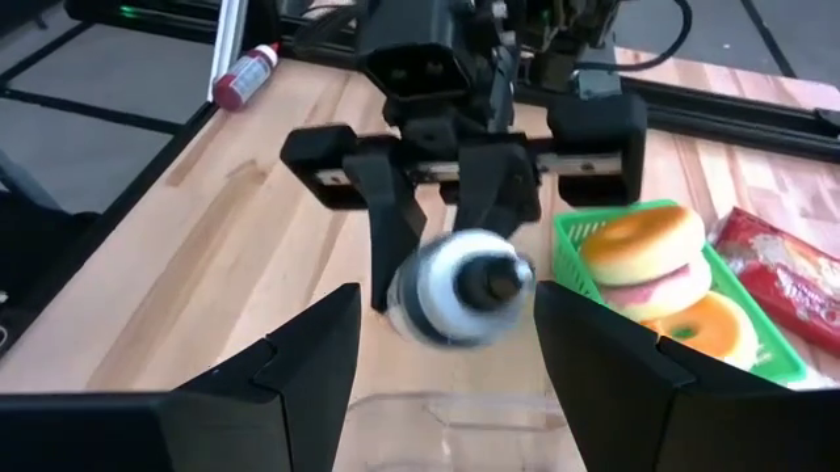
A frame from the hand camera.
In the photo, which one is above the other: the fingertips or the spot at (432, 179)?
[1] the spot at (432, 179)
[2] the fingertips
[1] the spot at (432, 179)
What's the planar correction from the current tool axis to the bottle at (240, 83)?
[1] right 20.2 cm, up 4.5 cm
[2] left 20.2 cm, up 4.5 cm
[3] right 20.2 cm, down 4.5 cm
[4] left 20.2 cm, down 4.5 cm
[2] left 20.2 cm, up 4.5 cm
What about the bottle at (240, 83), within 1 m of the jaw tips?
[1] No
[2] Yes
[2] Yes
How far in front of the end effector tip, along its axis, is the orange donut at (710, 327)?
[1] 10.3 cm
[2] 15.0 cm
[2] 15.0 cm
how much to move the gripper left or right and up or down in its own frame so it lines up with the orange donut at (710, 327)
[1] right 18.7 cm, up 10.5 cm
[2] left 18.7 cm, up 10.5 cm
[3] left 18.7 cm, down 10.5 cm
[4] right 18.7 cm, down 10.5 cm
[4] right 18.7 cm, down 10.5 cm
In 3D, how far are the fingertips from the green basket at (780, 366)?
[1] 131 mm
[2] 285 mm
[2] 285 mm
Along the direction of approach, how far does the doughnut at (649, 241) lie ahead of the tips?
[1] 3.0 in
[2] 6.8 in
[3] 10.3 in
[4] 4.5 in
[2] 6.8 in
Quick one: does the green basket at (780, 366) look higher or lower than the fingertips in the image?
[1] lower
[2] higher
[1] lower
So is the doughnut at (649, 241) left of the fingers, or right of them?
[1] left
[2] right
[2] right
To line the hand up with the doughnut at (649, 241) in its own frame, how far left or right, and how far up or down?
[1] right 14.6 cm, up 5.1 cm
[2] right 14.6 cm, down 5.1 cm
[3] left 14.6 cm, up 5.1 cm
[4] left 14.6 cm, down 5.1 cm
[2] right 14.6 cm, down 5.1 cm
